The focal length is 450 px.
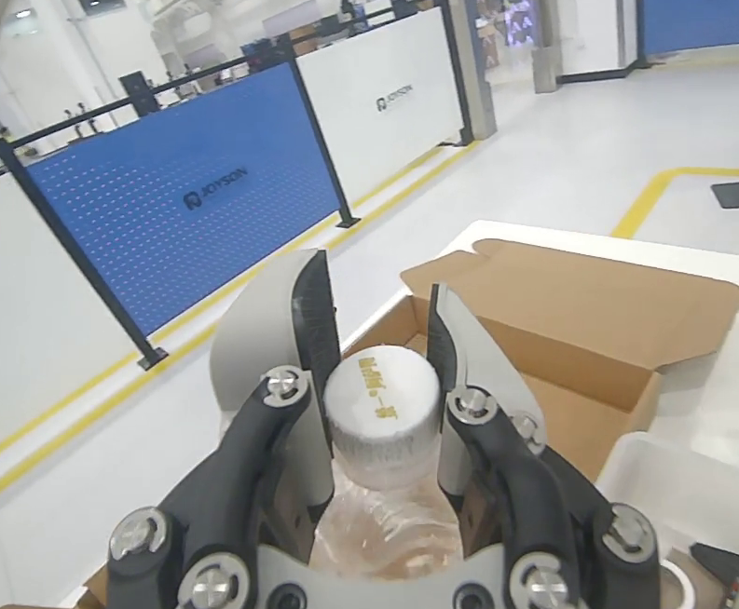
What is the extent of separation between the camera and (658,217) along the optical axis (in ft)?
6.414

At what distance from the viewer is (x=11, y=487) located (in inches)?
70.86

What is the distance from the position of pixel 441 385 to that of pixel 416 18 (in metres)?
3.429

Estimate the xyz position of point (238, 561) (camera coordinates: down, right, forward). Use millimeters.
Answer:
(37, -19, 64)

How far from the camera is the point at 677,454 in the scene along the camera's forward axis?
317 millimetres

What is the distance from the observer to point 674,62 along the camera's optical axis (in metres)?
3.770

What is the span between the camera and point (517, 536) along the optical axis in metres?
0.067

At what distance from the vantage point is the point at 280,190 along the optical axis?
2615 millimetres

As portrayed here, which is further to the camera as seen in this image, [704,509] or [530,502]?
[704,509]

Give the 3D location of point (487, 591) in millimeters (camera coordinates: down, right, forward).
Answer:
(40, 16, 61)

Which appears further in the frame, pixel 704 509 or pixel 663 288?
pixel 663 288

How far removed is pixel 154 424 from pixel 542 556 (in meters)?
2.080

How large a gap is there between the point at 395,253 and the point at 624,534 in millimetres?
2359

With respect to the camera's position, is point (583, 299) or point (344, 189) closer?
point (583, 299)

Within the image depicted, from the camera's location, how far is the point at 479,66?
3.290 m

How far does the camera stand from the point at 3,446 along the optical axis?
6.484ft

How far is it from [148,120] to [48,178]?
498 mm

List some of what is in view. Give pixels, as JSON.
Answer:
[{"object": "clear water bottle", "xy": [382, 404]}]
